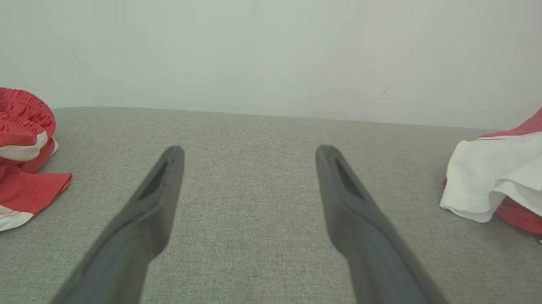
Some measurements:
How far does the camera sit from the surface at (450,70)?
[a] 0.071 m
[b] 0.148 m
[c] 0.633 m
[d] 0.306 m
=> c
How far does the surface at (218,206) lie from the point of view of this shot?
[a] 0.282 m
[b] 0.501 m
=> a
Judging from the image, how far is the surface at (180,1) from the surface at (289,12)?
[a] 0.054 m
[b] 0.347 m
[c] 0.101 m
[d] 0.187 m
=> d
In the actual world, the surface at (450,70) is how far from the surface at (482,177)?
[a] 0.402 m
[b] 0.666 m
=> a
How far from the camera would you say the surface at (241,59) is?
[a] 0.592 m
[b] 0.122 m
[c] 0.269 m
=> a
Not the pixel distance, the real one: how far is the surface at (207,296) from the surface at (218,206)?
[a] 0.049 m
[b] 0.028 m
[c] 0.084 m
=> c
